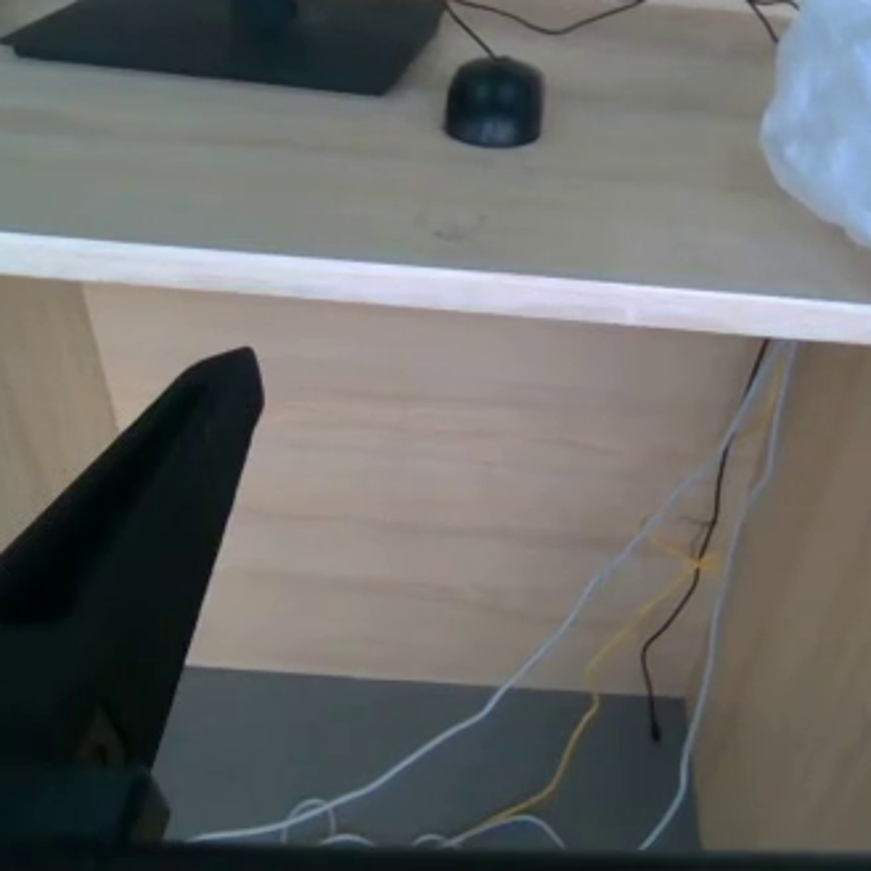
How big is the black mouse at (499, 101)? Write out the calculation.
Real size ≈ 4.9 cm
Opposite edges: (448, 101), (544, 101)
Size in pixels = 544 - 448 = 96 px
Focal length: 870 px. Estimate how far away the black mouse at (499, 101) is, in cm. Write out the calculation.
Depth = focal length · real size / size in pixels = 870 · 4.9 / 96 = 44.4 cm
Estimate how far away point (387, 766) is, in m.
1.119
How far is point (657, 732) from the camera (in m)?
1.156
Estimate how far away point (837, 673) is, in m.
0.726
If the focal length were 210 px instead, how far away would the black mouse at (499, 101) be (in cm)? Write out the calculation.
Depth = focal length · real size / size in pixels = 210 · 4.9 / 96 = 10.7 cm
